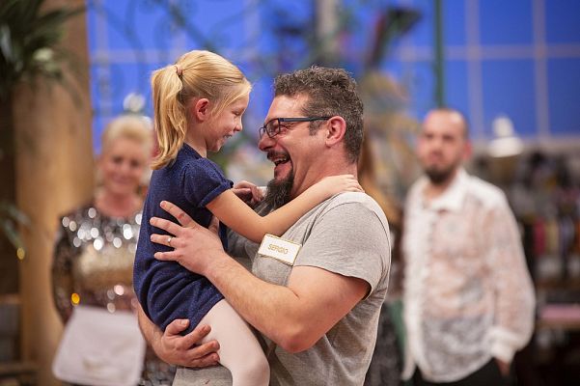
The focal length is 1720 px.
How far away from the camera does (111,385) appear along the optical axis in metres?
6.81

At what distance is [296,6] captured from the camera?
14.9 m

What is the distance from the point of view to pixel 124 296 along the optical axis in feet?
23.4

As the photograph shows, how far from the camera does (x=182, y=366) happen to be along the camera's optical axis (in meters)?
3.80

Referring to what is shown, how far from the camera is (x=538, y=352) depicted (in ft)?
40.1

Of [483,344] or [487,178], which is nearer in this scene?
[483,344]

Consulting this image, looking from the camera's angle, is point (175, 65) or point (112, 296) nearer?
point (175, 65)

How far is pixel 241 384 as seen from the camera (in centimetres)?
358

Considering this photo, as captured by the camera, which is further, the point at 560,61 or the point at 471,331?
the point at 560,61

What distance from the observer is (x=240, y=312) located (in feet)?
11.7

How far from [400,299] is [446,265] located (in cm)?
39

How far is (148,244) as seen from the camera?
3849 millimetres

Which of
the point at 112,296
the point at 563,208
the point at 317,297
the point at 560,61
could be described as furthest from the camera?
the point at 560,61

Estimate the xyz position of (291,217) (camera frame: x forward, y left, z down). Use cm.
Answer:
(382, 0, 5)

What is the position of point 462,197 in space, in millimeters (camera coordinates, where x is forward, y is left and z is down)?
(8183, -824, 21)

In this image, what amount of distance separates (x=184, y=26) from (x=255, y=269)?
524cm

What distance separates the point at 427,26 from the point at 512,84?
1.25 meters

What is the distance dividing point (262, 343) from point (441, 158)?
15.3 ft

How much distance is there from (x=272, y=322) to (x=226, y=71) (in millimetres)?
669

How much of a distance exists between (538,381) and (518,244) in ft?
10.4

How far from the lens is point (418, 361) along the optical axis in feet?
26.6

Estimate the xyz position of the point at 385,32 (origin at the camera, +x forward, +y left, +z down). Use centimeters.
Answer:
(1379, -77, -129)

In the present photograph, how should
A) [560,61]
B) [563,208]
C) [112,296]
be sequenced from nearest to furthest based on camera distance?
[112,296], [563,208], [560,61]
